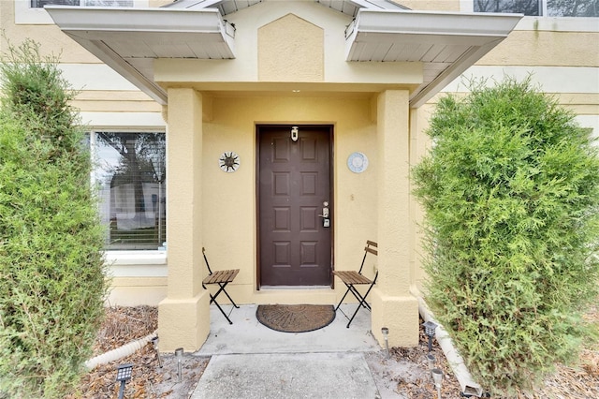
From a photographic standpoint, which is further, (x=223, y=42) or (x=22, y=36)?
(x=22, y=36)

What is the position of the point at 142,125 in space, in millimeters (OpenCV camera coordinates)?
(-2232, -1046, 3723)

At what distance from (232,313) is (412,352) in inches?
83.2

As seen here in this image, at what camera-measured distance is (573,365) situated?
176 centimetres

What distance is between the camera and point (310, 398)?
201 centimetres

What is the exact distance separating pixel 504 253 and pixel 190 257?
8.51ft

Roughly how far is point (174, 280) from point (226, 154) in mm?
1762

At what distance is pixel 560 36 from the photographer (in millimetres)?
3908

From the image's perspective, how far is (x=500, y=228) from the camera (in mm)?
1690

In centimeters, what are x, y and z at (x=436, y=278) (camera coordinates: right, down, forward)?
(104, 60, 198)

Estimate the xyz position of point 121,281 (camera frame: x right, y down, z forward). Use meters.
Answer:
(-2.52, 1.16, 3.70)

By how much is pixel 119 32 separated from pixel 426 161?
267 cm

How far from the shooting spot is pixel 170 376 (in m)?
2.28

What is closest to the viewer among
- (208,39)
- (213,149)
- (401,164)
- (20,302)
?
(20,302)

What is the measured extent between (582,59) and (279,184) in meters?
4.93

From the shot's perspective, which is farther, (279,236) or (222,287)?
(279,236)

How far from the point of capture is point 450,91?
12.7ft

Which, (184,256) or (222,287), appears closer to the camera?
(184,256)

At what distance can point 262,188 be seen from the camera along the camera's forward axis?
12.4ft

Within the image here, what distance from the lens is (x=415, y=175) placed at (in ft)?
7.08

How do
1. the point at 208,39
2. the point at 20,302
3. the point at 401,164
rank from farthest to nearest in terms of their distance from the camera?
the point at 401,164 > the point at 208,39 > the point at 20,302

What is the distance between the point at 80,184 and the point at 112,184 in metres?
2.17

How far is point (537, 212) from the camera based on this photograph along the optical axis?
1.59 metres
